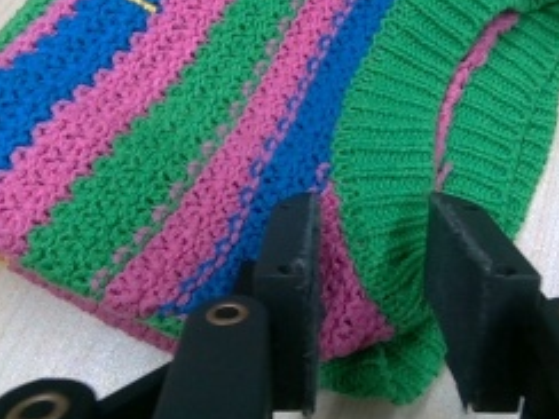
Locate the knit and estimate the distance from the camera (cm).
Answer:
(186, 136), 11.5 cm

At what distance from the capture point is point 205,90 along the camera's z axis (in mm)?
120

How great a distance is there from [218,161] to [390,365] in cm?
5.7

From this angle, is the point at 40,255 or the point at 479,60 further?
the point at 479,60

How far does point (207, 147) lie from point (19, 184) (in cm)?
3.9

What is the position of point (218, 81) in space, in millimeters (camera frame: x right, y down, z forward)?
(-14, -31, 121)

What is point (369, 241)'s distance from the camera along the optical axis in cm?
9.4

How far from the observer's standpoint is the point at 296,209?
89mm

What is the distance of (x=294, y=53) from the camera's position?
0.124 meters

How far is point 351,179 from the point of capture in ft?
0.365

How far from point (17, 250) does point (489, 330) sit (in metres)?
0.090

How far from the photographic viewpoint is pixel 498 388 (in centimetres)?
7.0

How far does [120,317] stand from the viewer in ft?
0.362

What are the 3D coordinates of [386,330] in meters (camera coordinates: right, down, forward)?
(0.020, 0.022, 0.090)

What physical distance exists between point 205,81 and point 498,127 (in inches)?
2.90

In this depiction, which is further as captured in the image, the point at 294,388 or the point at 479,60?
the point at 479,60

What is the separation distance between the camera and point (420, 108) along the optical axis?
4.75 inches

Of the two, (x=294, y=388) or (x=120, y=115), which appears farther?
(x=120, y=115)
